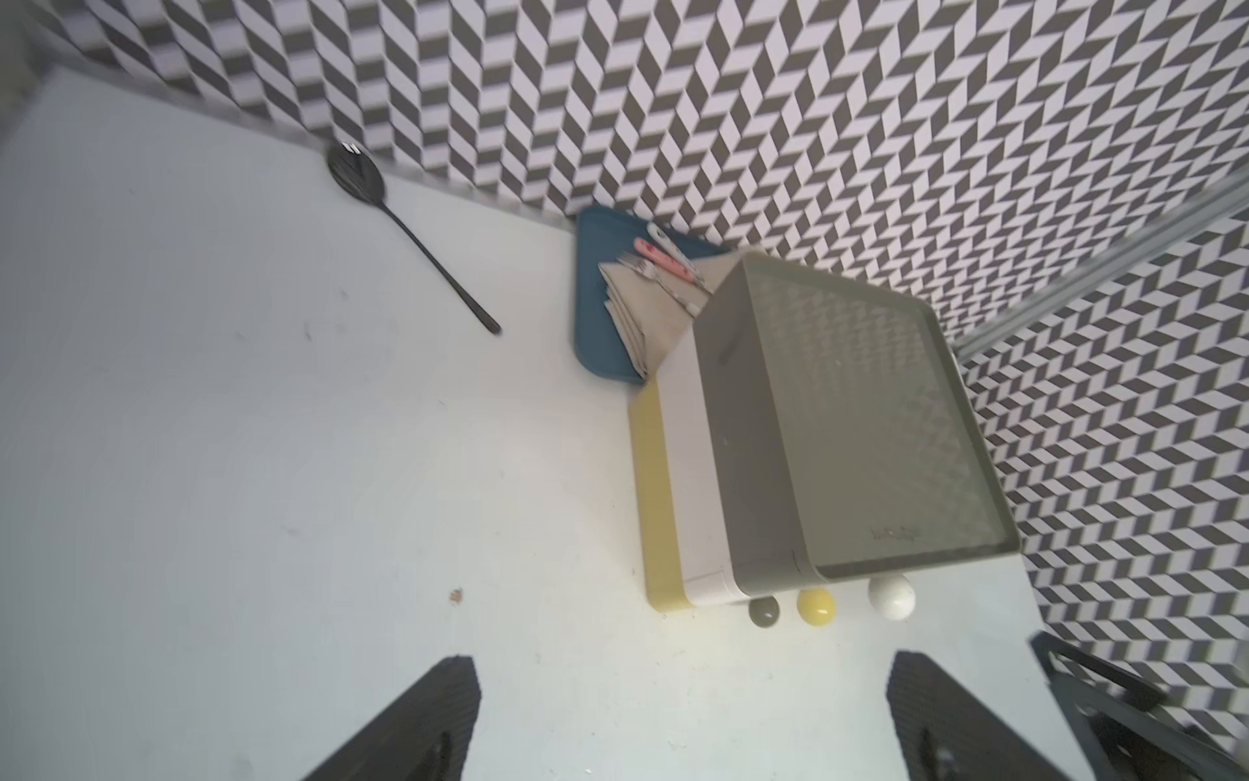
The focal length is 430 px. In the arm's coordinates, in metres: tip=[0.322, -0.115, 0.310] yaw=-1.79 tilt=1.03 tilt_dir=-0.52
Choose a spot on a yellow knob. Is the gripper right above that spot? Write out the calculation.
Yellow knob: pixel (817, 608)
Where the gripper would land: (491, 667)
Gap right in the image ~ 0.222 m
Gap up in the image ~ 0.038 m
Image right, in the arm's axes = (cos(yaw), sin(yaw)) = (cos(-1.79), sin(-1.79)) = (-0.217, -0.976)
Image up, in the arm's axes = (-sin(yaw), cos(yaw)) = (0.976, -0.217)
Move = gap right * image right + gap up * image up = 0.222 * (-0.217, -0.976) + 0.038 * (0.976, -0.217) = (-0.011, -0.225) m
Target = tip + move = (0.322, -0.115) + (-0.011, -0.225) = (0.311, -0.340) m
Length of the move = sqrt((-0.011)**2 + (-0.225)**2) = 0.225 m
Lined up (within 0.02 m)? 0.225 >= 0.02, so no
